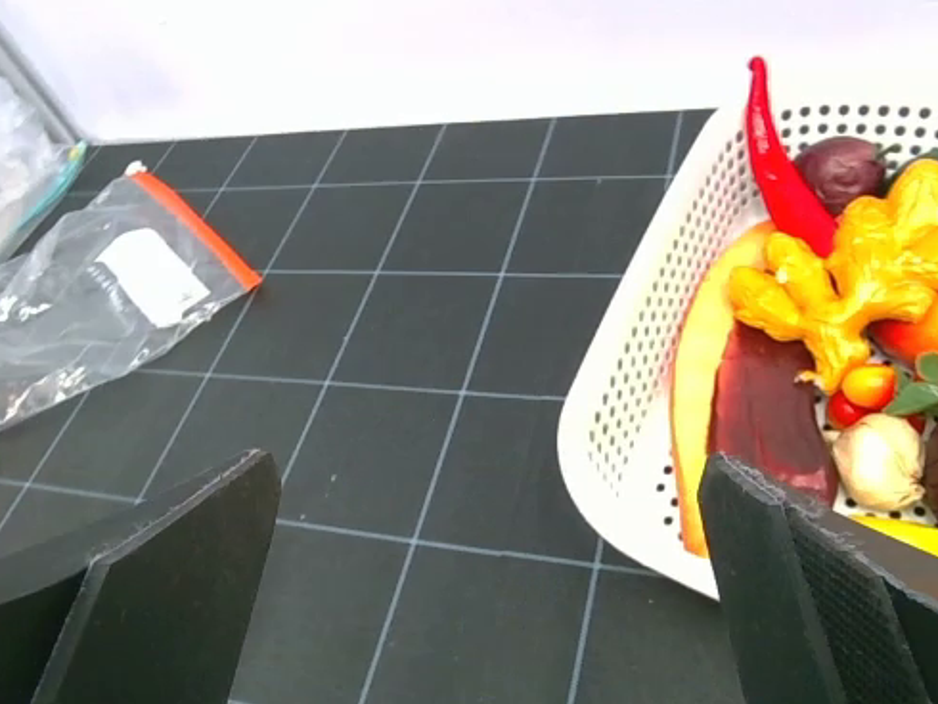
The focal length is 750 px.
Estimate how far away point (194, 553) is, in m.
0.11
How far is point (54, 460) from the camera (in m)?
0.55
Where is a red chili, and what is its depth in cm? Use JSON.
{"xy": [795, 209], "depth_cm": 44.2}
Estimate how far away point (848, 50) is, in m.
0.57
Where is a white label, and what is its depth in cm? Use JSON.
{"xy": [157, 280], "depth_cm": 62.0}
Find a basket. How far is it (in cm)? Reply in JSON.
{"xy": [617, 467], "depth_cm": 40.6}
